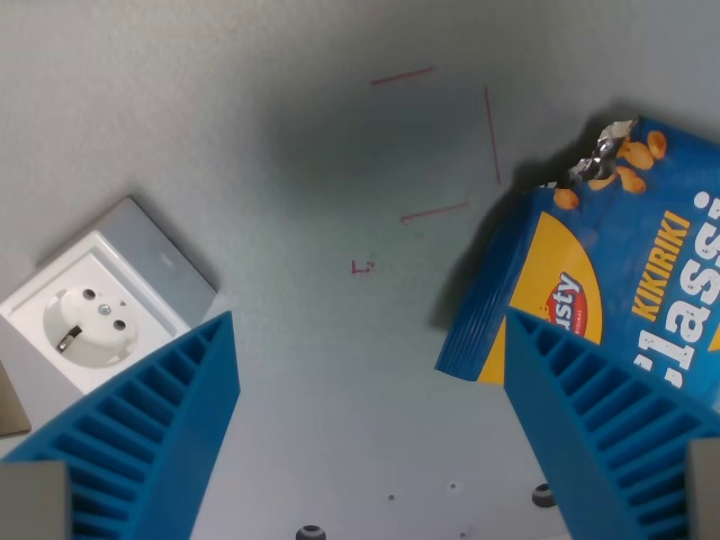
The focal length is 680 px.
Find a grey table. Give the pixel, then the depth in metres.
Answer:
(326, 203), 0.328 metres

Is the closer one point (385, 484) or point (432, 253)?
point (432, 253)

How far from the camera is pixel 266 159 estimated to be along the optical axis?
319 mm

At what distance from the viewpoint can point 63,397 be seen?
14.59 inches

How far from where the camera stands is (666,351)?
326 millimetres

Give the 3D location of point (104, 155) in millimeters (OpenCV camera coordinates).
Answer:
(-119, -60, 317)

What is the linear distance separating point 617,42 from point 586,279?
0.342ft

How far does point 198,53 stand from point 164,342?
0.127 meters

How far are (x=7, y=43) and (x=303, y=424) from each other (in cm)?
23.4

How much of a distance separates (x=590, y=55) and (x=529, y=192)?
65 millimetres

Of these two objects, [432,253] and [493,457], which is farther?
[493,457]

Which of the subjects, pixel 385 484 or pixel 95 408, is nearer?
pixel 95 408

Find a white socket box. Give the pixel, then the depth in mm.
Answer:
[101, 304], 310 mm

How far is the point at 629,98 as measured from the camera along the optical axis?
1.014 ft

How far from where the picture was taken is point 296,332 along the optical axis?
35.6 cm

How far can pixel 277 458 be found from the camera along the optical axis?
0.389 m

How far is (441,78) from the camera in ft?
1.000

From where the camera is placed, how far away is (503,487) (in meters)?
0.398

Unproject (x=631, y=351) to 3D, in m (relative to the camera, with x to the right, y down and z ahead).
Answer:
(0.128, 0.031, 0.327)
